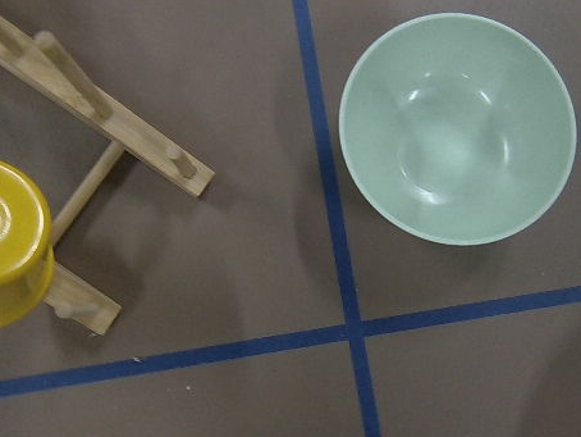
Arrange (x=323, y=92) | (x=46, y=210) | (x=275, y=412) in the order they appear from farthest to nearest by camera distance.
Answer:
(x=323, y=92), (x=275, y=412), (x=46, y=210)

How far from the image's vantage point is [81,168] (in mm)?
391

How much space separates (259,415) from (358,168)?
0.539 ft

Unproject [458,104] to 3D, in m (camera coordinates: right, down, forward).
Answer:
(0.106, -0.072, 0.371)

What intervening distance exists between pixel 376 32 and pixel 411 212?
12.7 centimetres

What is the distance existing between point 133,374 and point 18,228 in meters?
0.129

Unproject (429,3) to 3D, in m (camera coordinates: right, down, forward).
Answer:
(0.094, -0.146, 0.402)

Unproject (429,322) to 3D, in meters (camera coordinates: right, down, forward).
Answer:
(0.088, 0.066, 0.371)

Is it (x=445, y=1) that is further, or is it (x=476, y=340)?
(x=445, y=1)

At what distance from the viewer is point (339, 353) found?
1.216 feet

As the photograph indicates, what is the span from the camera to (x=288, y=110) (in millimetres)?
394

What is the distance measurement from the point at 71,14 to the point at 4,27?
0.082m

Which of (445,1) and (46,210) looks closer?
(46,210)

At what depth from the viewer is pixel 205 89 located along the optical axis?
0.398m

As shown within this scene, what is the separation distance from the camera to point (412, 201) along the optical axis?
14.60 inches

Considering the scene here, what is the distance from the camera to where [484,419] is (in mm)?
362

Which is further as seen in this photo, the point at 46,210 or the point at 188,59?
the point at 188,59

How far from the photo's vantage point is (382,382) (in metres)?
0.367

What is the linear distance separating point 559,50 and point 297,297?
9.53 inches

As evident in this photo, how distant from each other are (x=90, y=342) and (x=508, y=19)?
1.135 ft

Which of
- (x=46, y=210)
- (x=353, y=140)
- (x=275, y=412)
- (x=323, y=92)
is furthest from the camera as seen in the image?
(x=323, y=92)

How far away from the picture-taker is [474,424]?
36.1cm

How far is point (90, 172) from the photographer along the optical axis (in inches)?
15.11
